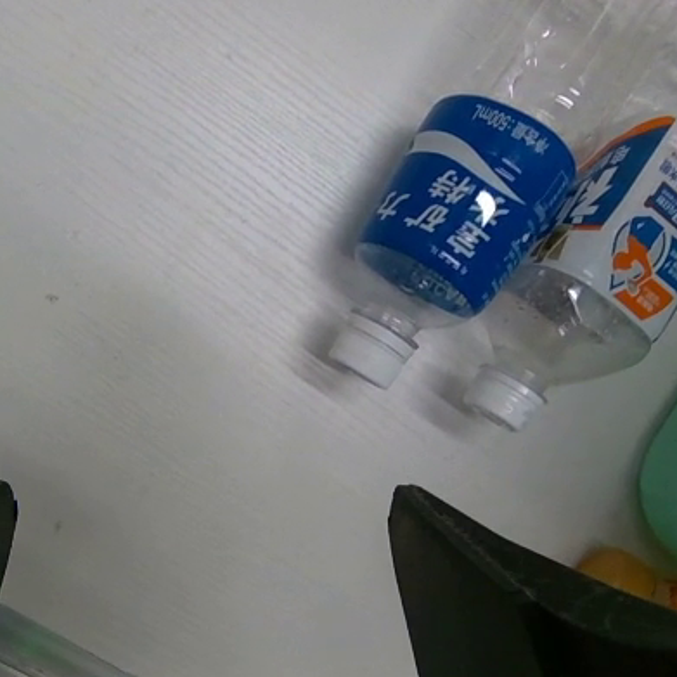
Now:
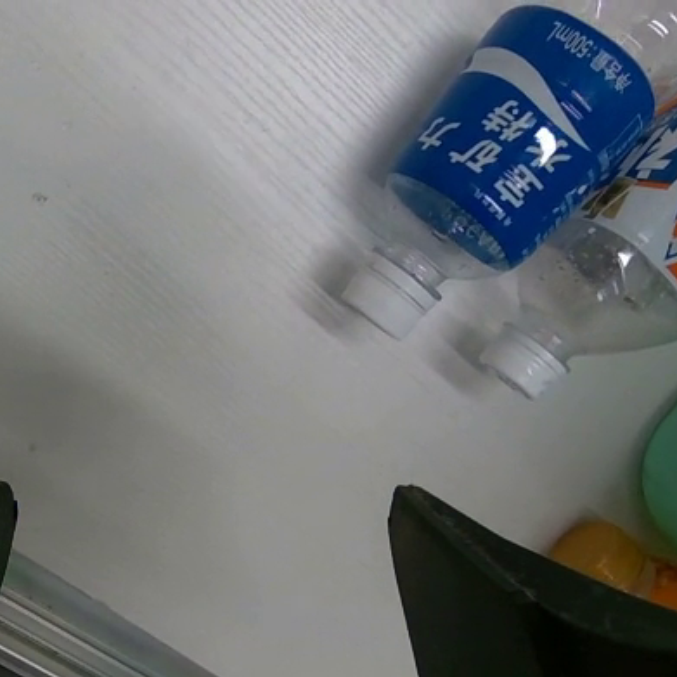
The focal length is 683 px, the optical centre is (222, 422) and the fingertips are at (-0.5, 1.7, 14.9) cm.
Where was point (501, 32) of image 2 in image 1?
[434, 118]
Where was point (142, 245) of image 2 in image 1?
[145, 330]
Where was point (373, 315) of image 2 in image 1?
[358, 368]
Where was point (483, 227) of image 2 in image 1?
[444, 278]
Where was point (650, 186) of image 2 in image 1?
[584, 229]
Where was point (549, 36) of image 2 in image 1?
[474, 116]
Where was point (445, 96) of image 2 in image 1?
[395, 174]
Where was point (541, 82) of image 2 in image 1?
[473, 153]
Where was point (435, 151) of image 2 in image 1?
[392, 219]
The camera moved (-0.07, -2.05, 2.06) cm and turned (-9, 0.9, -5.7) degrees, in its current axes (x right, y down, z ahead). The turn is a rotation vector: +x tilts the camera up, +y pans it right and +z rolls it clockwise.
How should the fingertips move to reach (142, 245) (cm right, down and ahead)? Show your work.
Match in image 1: (145, 330)
Lens distortion: small
Corrected for the turn = (145, 330) rotated by (9, -0.9, 5.7) degrees = (147, 209)
Parallax in y = 209 - 245 = -36 px
Pixels from centre = 209 - 422 = -213 px
Depth = (focal length · move down - pixels from centre · move ahead) / parallax = (683 · (-2.05) - (-213) · 2.06) / (-36) = (-1400.15 - (-438.78)) / (-36) = -961.37 / (-36) = 26.7 cm
Right of the camera = (x - centre x) · depth / focal length = (142 - 222) · 26.7 / 683 = -3.1 cm
Down from the camera = (y - centre y) · depth / focal length = (245 - 422) · 26.7 / 683 = -6.9 cm
Offset = (right, down, depth) - fingertips = (-3.1, -6.9, 26.7) - (-0.5, 1.7, 14.9) = (-2.6, -8.6, 11.8) cm
Between the fingers? no
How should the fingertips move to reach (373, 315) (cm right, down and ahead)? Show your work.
Match in image 1: (358, 368)
Lens distortion: small
Corrected for the turn = (358, 368) rotated by (9, -0.9, 5.7) degrees = (360, 272)
Parallax in y = 272 - 315 = -43 px
Pixels from centre = 272 - 422 = -150 px
Depth = (focal length · move down - pixels from centre · move ahead) / parallax = (683 · (-2.05) - (-150) · 2.06) / (-43) = (-1400.15 - (-309)) / (-43) = -1091.15 / (-43) = 25.4 cm
Right of the camera = (x - centre x) · depth / focal length = (373 - 222) · 25.4 / 683 = 5.6 cm
Down from the camera = (y - centre y) · depth / focal length = (315 - 422) · 25.4 / 683 = -4.0 cm
Offset = (right, down, depth) - fingertips = (5.6, -4.0, 25.4) - (-0.5, 1.7, 14.9) = (6.1, -5.7, 10.5) cm
Between the fingers? no
